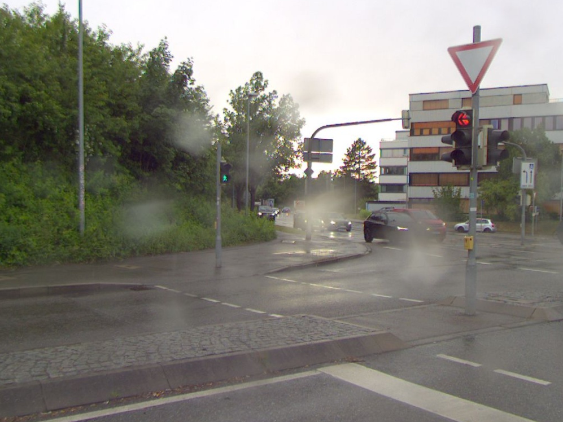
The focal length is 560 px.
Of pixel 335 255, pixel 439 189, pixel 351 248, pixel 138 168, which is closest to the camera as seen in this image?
pixel 335 255

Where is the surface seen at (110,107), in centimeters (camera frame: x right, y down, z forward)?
(-663, -387, 2145)

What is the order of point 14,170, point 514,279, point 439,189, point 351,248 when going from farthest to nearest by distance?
point 439,189 → point 351,248 → point 14,170 → point 514,279

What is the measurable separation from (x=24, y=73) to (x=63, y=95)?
158cm

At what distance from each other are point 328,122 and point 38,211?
18.0 m

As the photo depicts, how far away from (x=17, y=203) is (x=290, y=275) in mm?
7887

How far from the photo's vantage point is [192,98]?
79.7 feet

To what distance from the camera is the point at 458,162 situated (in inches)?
332

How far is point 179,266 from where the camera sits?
46.1 feet

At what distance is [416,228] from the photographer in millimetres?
27885

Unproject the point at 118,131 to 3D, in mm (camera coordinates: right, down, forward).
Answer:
(-6256, -2906, 21095)

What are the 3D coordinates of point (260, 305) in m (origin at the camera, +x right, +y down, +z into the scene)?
(-0.33, 1.43, 8.69)

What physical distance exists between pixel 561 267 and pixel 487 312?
2.79m

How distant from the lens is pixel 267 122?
4707cm

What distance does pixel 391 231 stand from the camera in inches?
1100

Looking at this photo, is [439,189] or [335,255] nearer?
[335,255]

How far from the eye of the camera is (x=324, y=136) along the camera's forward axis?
29.8 m

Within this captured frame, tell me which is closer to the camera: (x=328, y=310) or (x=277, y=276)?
(x=328, y=310)

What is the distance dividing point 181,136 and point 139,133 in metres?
2.27

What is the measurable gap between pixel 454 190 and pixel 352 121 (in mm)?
39160

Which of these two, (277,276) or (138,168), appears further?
(138,168)

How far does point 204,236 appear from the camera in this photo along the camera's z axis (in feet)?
66.8

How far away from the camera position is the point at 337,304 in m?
9.28
